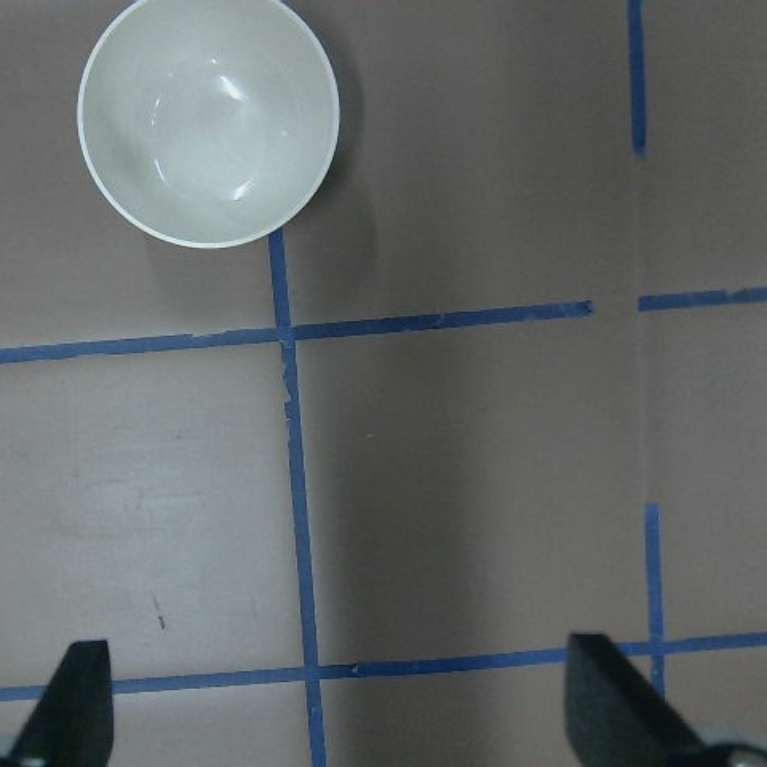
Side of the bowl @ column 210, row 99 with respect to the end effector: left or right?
left
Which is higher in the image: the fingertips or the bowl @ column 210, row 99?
the bowl @ column 210, row 99
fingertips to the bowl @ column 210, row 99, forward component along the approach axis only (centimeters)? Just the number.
35.1
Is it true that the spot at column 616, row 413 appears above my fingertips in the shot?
yes
